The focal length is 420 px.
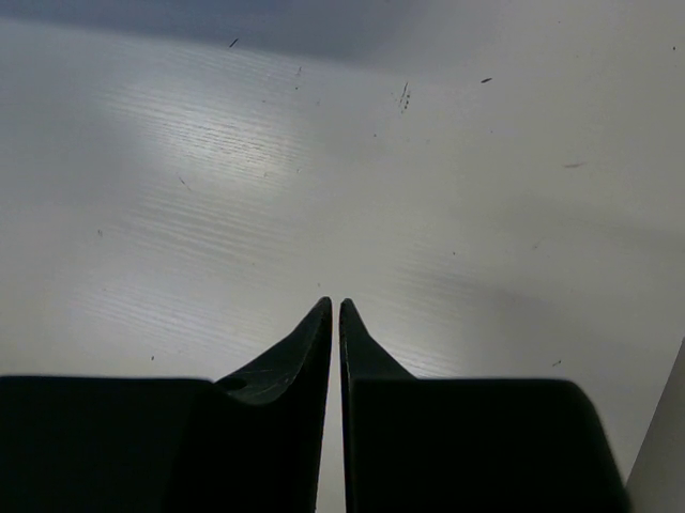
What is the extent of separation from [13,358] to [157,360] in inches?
4.40

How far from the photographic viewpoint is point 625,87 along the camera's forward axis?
0.875 feet

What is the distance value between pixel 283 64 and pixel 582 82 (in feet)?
0.636

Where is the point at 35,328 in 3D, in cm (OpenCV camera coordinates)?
(-23.5, 5.6, 30.8)

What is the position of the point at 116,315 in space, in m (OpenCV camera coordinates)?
(-0.172, 0.046, 0.304)

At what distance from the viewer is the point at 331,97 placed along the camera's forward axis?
10.82 inches

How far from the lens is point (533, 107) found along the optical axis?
271 millimetres

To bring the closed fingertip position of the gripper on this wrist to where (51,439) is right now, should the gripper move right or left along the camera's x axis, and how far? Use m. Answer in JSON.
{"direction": "left", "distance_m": 0.017}

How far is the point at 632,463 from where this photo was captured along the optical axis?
30.8cm

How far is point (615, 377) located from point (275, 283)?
0.253 metres

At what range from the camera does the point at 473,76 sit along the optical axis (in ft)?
0.883

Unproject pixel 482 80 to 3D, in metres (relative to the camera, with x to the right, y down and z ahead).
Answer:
(0.084, -0.112, 0.269)

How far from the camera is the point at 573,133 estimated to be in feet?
0.894

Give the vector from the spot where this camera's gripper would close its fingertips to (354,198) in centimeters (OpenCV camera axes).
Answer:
(0.8, -5.6, 13.6)

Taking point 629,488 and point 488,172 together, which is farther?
point 629,488

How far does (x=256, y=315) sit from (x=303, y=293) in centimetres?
3.8

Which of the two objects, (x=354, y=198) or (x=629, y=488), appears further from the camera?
(x=629, y=488)

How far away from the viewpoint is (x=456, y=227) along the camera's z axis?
0.937ft

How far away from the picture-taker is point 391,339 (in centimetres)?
30.0

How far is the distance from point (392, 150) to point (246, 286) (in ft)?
0.454

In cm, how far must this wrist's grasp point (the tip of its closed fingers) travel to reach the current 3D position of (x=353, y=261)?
14.4

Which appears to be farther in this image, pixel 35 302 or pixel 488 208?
pixel 35 302

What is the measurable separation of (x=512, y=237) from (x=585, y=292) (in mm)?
65

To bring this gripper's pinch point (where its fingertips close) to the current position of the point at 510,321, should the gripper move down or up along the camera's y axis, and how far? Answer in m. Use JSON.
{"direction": "down", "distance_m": 0.029}

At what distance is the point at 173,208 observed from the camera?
0.952ft
